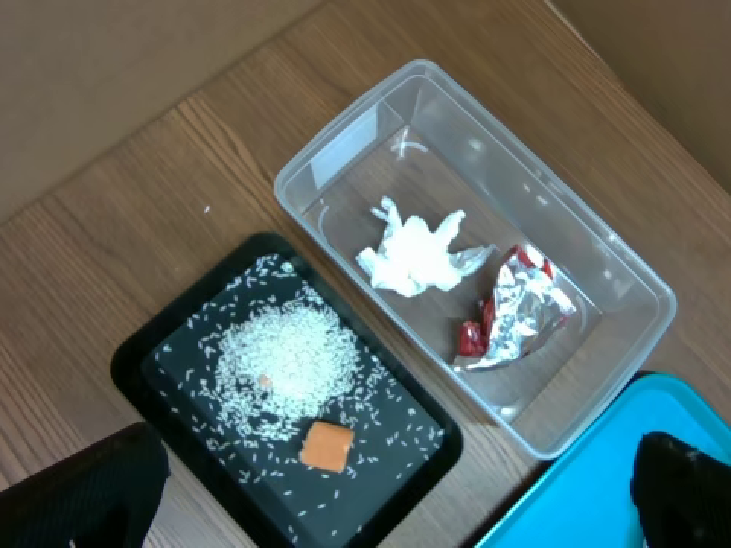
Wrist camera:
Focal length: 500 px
The spot at pixel [67, 483] is how far from the camera? A rough figure will do.

7 cm

How much distance separates the camera from the spot at pixel [320, 137]? A rough figure will do.

41 cm

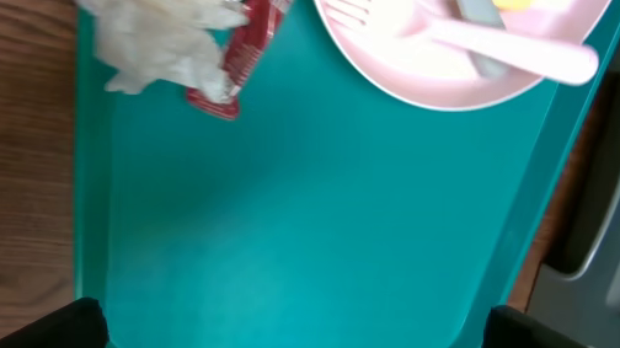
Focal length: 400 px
The spot at pixel [354, 252] is how far from the camera? A rough figure will do.

28 cm

How much distance separates the camera from the spot at pixel [186, 76]? A rough figure will do.

14 cm

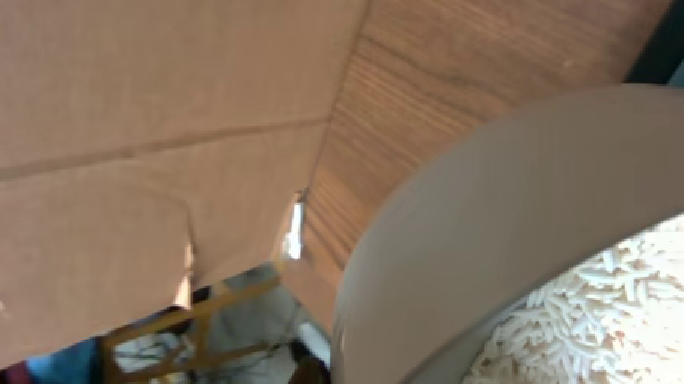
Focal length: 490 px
The spot at pixel [526, 220] is how far from the camera? A rough figure will do.

7 cm

How much distance separates the camera from the spot at pixel [390, 223]? A rough figure will do.

10 cm

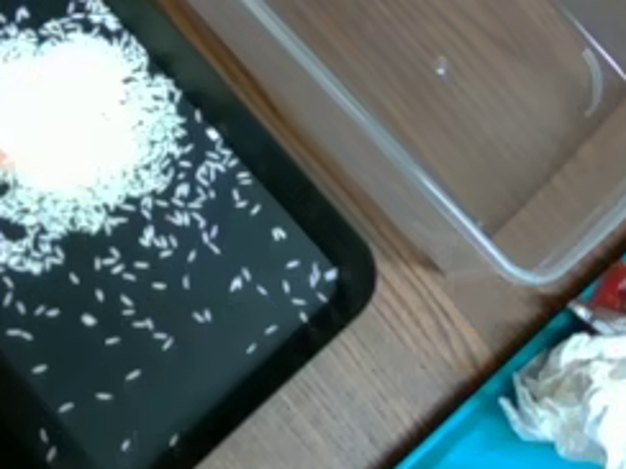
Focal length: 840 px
The spot at pixel [227, 206] is how far from the camera? A rough figure will do.

42 cm

How much distance separates the camera from the spot at pixel [52, 116]? A rough figure will do.

41 cm

